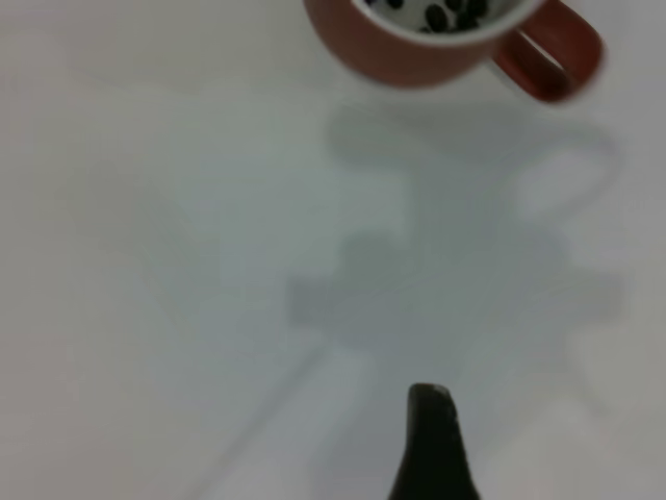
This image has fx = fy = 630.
### Looking at this photo, what's the depth of the spot at pixel (216, 43)?
A. 0.294 meters
B. 0.459 meters
A

### For this image, determine the depth of the spot at pixel (188, 230).
A. 0.153 meters
B. 0.304 meters
C. 0.077 meters
D. 0.602 meters
B

### At what distance from the camera does the spot at pixel (621, 292) appear?
A. 0.315 meters
B. 0.180 meters
C. 0.102 meters
D. 0.552 meters
A

